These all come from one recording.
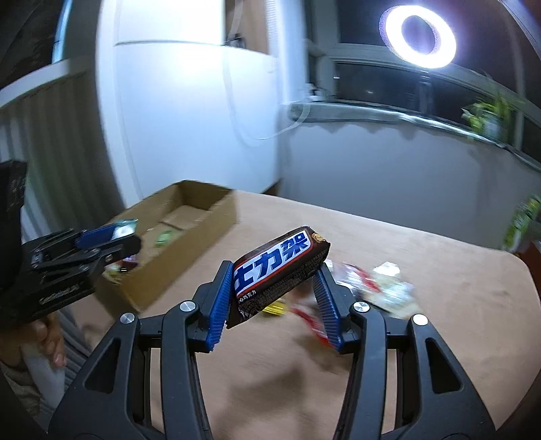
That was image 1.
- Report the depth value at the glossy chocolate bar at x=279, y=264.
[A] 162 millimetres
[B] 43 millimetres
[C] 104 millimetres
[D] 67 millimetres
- [C]
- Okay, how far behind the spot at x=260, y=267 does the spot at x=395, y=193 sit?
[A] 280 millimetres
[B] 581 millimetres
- [B]
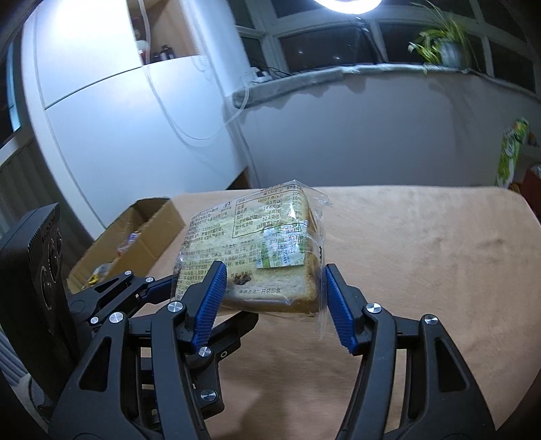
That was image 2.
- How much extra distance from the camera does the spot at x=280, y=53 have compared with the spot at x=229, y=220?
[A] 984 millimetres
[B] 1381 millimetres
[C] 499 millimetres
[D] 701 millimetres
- [A]
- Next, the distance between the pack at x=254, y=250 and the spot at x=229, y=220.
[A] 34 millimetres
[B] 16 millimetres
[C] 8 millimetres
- [A]
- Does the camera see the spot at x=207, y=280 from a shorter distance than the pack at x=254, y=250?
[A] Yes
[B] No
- [A]
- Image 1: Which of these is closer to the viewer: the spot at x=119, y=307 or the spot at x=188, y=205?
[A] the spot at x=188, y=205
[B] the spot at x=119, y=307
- [B]
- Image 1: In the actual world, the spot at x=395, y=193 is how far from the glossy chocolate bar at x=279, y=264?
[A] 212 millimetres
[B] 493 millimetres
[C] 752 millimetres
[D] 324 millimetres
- [C]
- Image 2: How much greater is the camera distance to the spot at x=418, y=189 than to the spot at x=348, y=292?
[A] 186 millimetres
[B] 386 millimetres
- [A]
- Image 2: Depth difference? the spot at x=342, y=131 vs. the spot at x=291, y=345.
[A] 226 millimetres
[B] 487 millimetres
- [B]
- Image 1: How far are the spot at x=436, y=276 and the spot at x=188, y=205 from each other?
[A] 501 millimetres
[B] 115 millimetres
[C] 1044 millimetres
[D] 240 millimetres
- [A]
